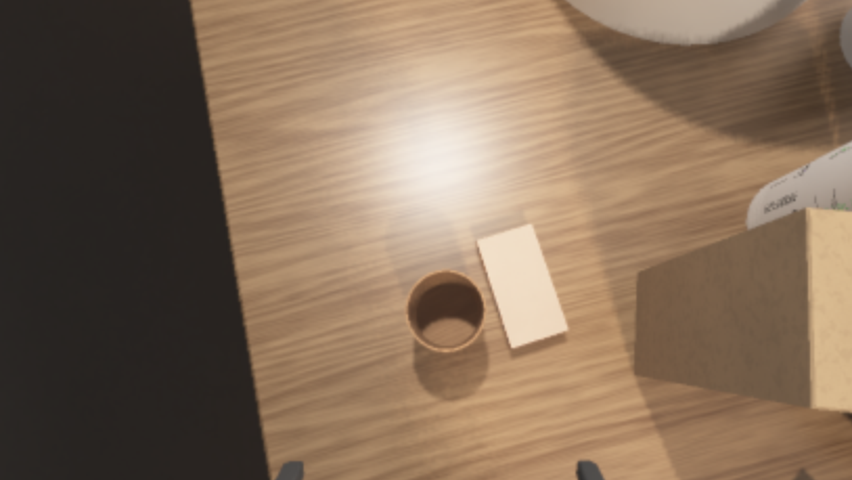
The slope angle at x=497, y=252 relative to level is 0 degrees.
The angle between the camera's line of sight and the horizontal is 80 degrees.
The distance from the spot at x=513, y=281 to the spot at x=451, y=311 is 39 millimeters.
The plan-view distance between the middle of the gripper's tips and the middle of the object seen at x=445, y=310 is 47 millimeters.
